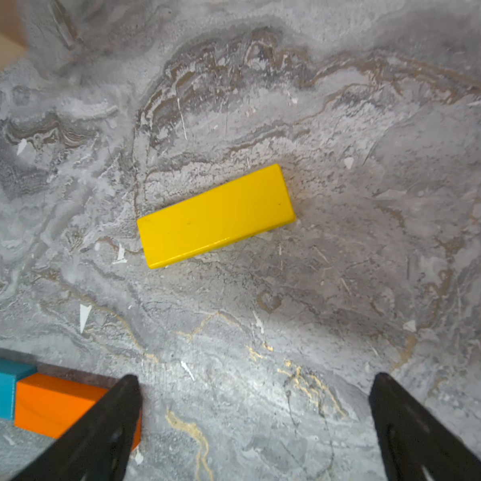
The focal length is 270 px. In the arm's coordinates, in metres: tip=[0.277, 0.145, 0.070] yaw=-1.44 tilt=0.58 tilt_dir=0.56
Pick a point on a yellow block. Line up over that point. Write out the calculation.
Yellow block: at (245, 207)
Where the gripper would land: (288, 338)
Error right in the picture ≈ -0.021 m
Error up in the picture ≈ 0.069 m
Picture right, in the arm's axes = (cos(yaw), sin(yaw)) = (cos(-1.44), sin(-1.44)) = (0.130, -0.991)
Picture up, in the arm's axes = (-sin(yaw), cos(yaw)) = (0.991, 0.130)
Move = error right · picture right + error up · picture up = -0.021 · (0.130, -0.991) + 0.069 · (0.991, 0.130) = (0.066, 0.030) m
Goal = tip + move = (0.277, 0.145) + (0.066, 0.030) = (0.343, 0.175) m
Length of the move = √(0.066² + 0.030²) = 0.072 m
Lined up already (within 0.02 m)? 0.072 ≥ 0.02, so no
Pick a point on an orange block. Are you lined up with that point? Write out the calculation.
Orange block: at (53, 403)
Where the gripper would land: (288, 338)
Error right in the picture ≈ -0.151 m
Error up in the picture ≈ -0.047 m
Picture right, in the arm's axes = (cos(yaw), sin(yaw)) = (cos(-1.44), sin(-1.44)) = (0.130, -0.991)
Picture up, in the arm's axes = (-sin(yaw), cos(yaw)) = (0.991, 0.130)
Move = error right · picture right + error up · picture up = -0.151 · (0.130, -0.991) + (-0.047) · (0.991, 0.130) = (-0.066, 0.144) m
Goal = tip + move = (0.277, 0.145) + (-0.066, 0.144) = (0.211, 0.289) m
Length of the move = √((-0.066)² + 0.144²) = 0.158 m
Lined up (within 0.02 m)? 0.158 ≥ 0.02, so no
